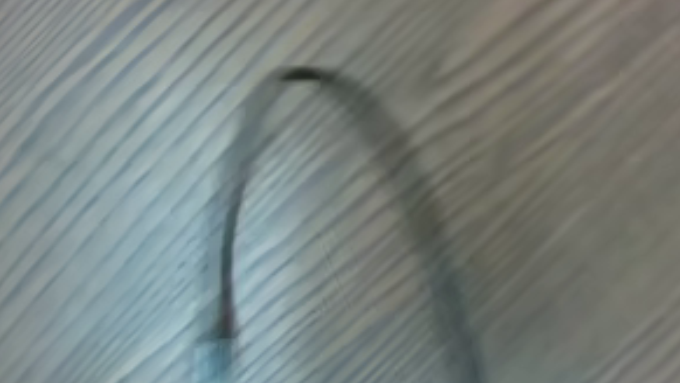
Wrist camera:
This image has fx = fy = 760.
Operator: Please estimate how far the spot at pixel (456, 286) lies from the spot at pixel (407, 92). Measure in m. No need to be exact. Answer in a sentence.
Robot: A string stretched from the spot at pixel (456, 286) to the spot at pixel (407, 92) would measure 0.10 m.
Operator: Find the distance between the spot at pixel (510, 297) and the camera. Measure in m. No need to be exact. Answer in a sentence.
Robot: The spot at pixel (510, 297) is at a depth of 0.37 m.
Operator: Work out how far the spot at pixel (456, 286) is from the camera's viewpoint. Measure in m. No need to be exact. Answer in a sentence.
Robot: By my estimate, the spot at pixel (456, 286) is 0.37 m from the camera.
